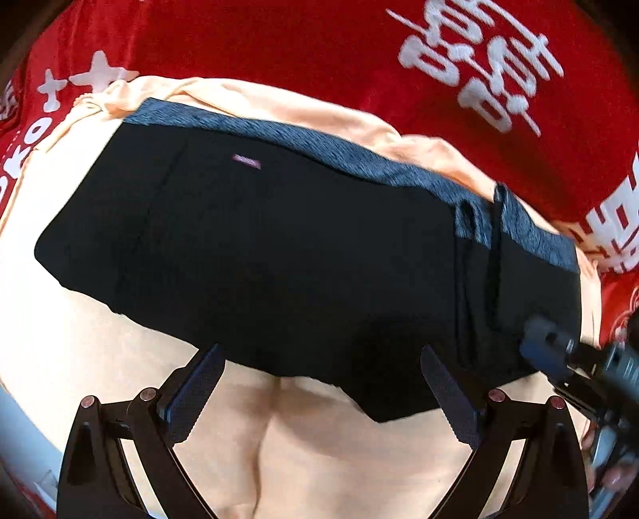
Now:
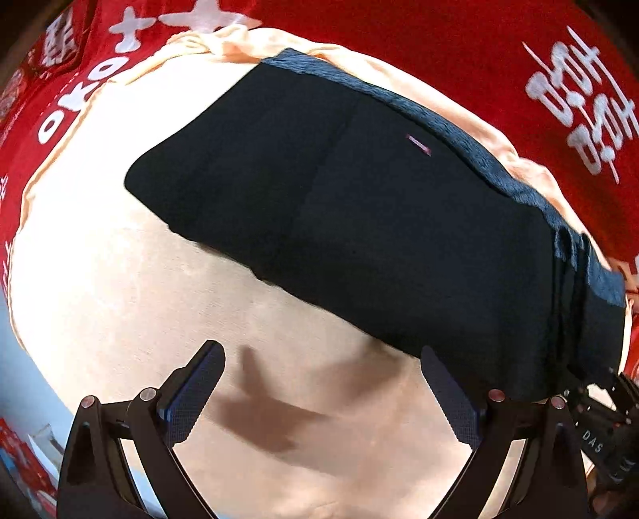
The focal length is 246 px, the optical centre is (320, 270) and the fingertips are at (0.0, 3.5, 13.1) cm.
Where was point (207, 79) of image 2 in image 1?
[92, 144]
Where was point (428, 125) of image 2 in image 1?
[259, 136]
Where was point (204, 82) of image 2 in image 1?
[90, 148]
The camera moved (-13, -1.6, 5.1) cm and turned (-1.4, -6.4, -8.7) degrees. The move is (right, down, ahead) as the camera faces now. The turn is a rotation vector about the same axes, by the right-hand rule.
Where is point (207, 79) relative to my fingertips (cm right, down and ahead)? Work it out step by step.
In image 1: (92, 144)
Lens distortion: too large to triangulate
Estimated depth ≈ 15.3 cm
Right of the camera ≈ -10.2 cm
Down from the camera ≈ -17.2 cm
From the fingertips = (right, down, depth) - fingertips = (-10.2, -17.2, 15.3) - (0.0, 3.5, 13.1) = (-10.2, -20.7, 2.2) cm
Between the fingers? no
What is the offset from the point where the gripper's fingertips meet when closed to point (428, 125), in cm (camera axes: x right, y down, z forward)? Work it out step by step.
In image 1: (259, 136)
Lens distortion: too large to triangulate
Estimated depth ≈ 16.2 cm
Right of the camera ≈ 8.8 cm
Down from the camera ≈ -11.9 cm
From the fingertips = (right, down, depth) - fingertips = (8.8, -11.9, 16.2) - (0.0, 3.5, 13.1) = (8.8, -15.4, 3.1) cm
Between the fingers? no
